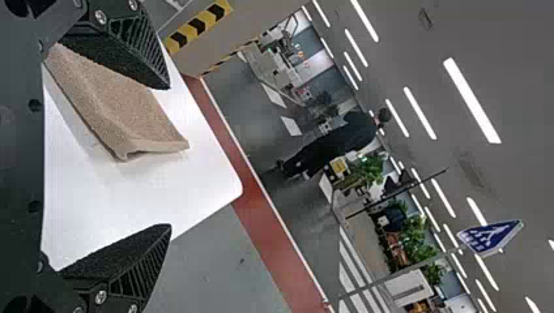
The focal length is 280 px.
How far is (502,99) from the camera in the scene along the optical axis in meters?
3.045

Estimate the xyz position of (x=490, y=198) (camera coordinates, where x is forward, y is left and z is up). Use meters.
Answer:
(4.919, -3.663, -0.765)

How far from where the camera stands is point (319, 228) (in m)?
4.617

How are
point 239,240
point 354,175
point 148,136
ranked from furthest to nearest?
point 354,175
point 239,240
point 148,136

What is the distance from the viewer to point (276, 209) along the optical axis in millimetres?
3304

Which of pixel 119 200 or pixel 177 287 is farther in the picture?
pixel 177 287

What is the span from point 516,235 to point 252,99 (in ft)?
16.843

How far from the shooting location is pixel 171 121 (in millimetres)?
498

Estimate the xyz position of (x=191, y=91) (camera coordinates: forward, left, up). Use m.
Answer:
(2.817, 0.894, 0.631)

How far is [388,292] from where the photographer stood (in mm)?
6605

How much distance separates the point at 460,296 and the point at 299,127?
11440 mm

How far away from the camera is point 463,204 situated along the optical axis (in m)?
6.675

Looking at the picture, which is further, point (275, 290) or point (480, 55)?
point (480, 55)

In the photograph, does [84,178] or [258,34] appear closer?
[84,178]

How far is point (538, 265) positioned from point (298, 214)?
412.6cm

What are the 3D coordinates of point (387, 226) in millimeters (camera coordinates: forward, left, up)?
(12706, -4766, -3197)

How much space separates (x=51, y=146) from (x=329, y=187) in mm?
8173

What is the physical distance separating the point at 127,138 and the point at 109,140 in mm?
19

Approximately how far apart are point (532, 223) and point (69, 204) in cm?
536.6

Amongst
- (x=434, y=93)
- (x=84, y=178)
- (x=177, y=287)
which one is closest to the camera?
(x=84, y=178)

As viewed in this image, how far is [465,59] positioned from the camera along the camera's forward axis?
10.789 feet

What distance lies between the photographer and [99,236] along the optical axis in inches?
10.54

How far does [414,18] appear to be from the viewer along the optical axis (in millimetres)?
3946
